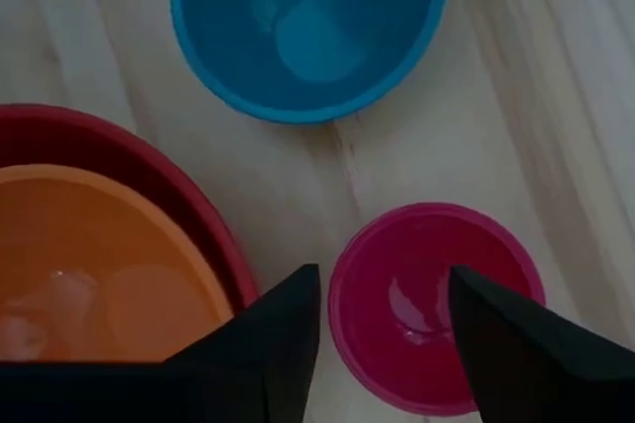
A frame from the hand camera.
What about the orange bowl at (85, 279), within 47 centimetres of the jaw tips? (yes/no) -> Yes
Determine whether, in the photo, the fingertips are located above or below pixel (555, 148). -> In the photo, the fingertips are below pixel (555, 148).
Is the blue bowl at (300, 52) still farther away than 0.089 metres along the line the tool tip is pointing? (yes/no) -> Yes
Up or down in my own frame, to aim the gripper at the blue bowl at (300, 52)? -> You'd move up.
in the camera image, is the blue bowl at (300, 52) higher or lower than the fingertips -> The blue bowl at (300, 52) is higher in the camera image.
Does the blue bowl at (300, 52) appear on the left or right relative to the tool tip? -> I'd say left.
